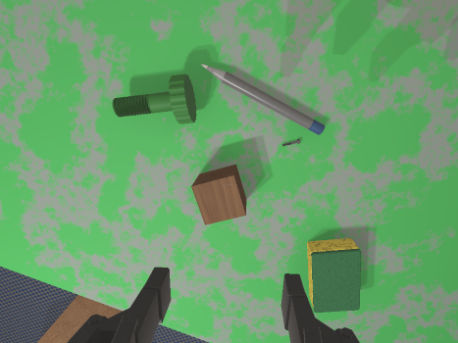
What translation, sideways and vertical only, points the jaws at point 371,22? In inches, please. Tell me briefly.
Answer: About 5.3 inches to the right and 7.1 inches up.
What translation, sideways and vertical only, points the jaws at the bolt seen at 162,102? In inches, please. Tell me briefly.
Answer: About 2.9 inches to the left and 4.1 inches up.
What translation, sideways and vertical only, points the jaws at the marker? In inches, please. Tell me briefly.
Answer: About 1.3 inches to the right and 4.1 inches up.
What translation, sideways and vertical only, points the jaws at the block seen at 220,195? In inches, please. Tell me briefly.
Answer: About 0.6 inches to the left and 0.4 inches up.
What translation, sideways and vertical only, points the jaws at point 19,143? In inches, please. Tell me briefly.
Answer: About 10.4 inches to the left and 2.2 inches up.
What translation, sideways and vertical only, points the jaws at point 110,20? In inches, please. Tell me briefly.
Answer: About 5.1 inches to the left and 7.2 inches up.
